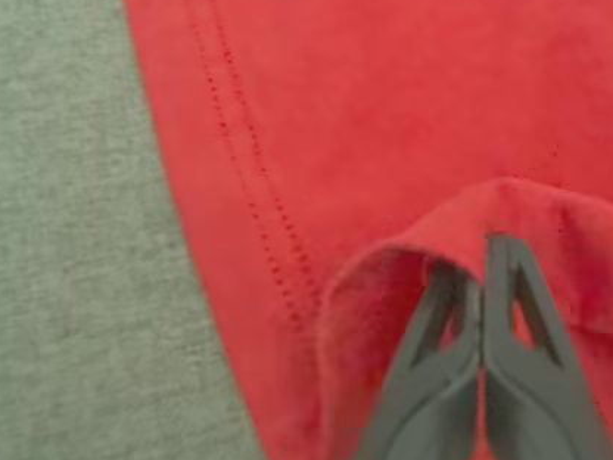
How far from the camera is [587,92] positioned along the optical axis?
14.9cm

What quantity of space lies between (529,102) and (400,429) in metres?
0.10

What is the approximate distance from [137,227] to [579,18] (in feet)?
0.34

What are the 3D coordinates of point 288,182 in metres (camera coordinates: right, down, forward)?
(-0.003, -0.009, 0.139)

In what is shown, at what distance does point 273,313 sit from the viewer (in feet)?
0.42

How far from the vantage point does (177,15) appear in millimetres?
158

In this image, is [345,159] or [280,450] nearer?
[280,450]

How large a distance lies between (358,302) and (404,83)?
0.06m

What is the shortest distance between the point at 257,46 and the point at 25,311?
6.5 cm

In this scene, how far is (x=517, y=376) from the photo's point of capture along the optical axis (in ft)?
0.24

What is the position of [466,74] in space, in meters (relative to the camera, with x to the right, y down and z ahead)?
(0.034, -0.033, 0.152)

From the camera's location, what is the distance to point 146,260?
5.37 inches

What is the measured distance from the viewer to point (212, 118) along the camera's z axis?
0.15 metres

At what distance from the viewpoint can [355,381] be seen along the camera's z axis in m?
0.12

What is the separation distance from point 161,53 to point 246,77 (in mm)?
18

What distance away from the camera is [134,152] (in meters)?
0.14

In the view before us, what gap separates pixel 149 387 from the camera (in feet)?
0.42

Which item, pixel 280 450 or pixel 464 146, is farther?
pixel 464 146

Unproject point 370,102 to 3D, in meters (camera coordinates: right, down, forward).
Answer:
(0.013, -0.026, 0.148)

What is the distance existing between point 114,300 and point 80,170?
0.03m
